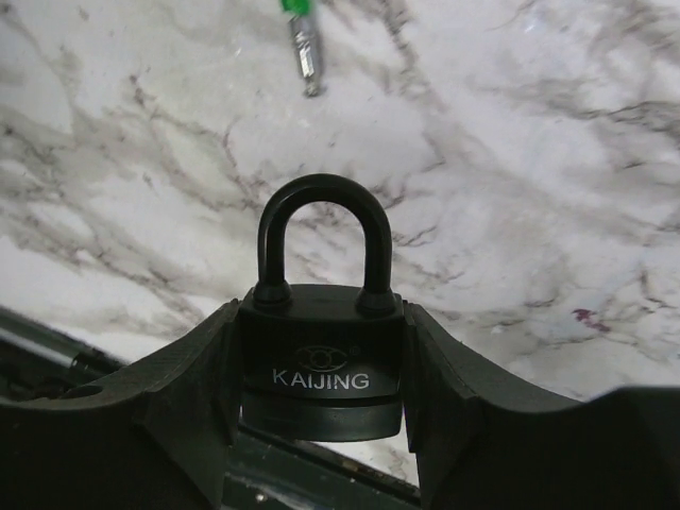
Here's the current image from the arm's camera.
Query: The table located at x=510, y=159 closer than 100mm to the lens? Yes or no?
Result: No
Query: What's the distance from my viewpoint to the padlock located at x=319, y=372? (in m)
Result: 0.127m
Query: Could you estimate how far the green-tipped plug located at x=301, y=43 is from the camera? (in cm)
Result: 17.7cm
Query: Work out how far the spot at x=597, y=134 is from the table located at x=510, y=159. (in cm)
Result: 3.7cm
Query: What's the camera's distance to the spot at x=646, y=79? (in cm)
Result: 16.7cm
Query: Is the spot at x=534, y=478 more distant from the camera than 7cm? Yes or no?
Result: No
